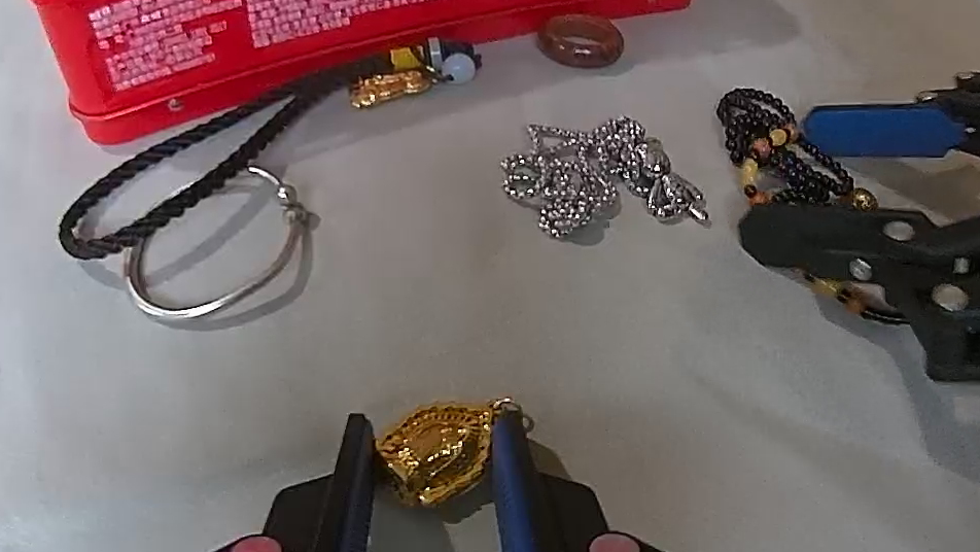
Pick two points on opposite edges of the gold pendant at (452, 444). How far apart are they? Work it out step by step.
Physical span ≈ 1.9 cm
Opposite edges: (432, 404), (474, 488)
Span in the image = √((474 - 432)² + (488 - 404)²) = 94 px
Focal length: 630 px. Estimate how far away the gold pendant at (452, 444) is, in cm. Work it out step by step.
Distance = focal length × physical span / span in the image = 630 × 1.9 / 94 = 12.7 cm
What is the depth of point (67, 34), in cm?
14.4
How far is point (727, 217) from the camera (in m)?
0.163
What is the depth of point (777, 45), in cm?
22.0
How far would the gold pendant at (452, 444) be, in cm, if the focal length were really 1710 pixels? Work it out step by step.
Distance = focal length × physical span / span in the image = 1710 × 1.9 / 94 = 34.6 cm
